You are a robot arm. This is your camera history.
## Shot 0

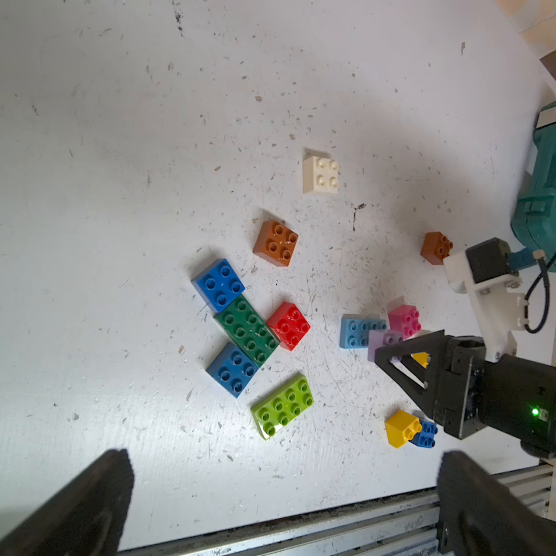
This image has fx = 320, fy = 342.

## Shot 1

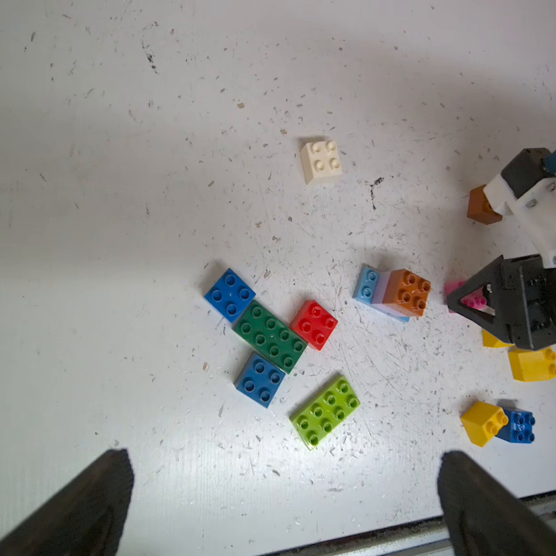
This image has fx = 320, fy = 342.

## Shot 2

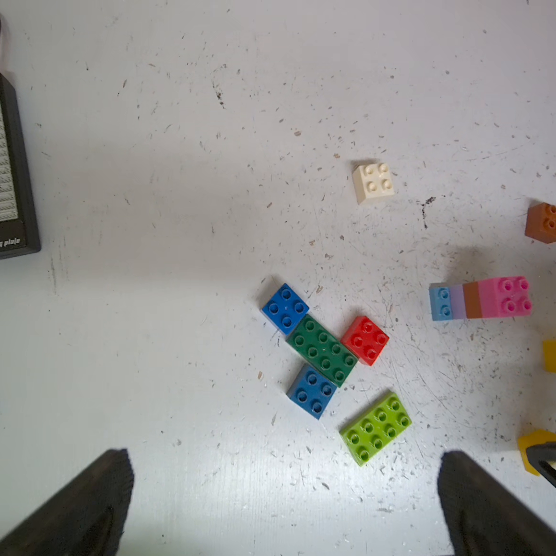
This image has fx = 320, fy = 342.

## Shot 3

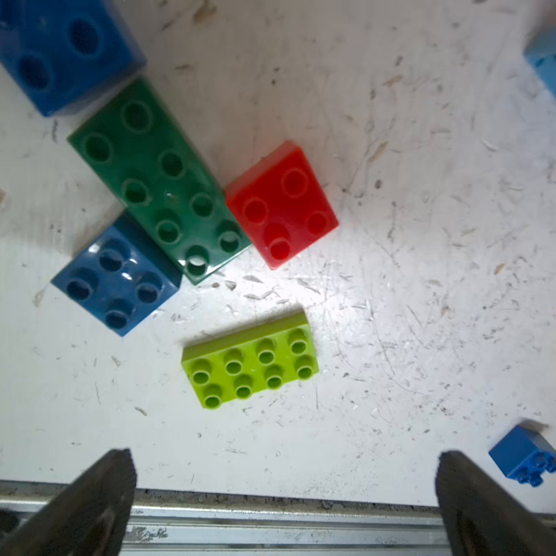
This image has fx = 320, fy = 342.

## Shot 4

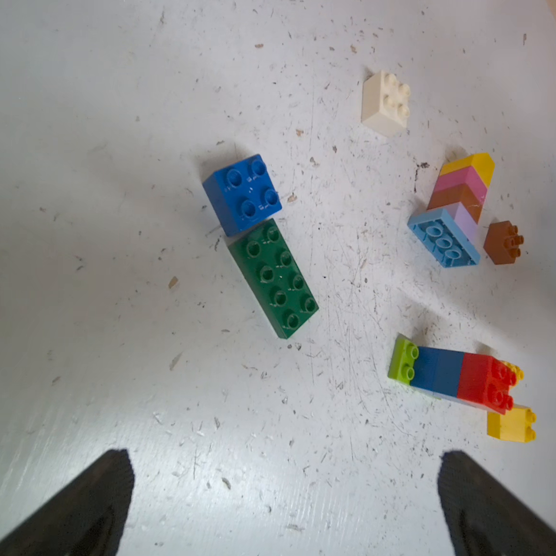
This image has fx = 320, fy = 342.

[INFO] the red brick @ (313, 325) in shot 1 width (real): 35 mm
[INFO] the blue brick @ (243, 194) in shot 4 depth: 173 mm
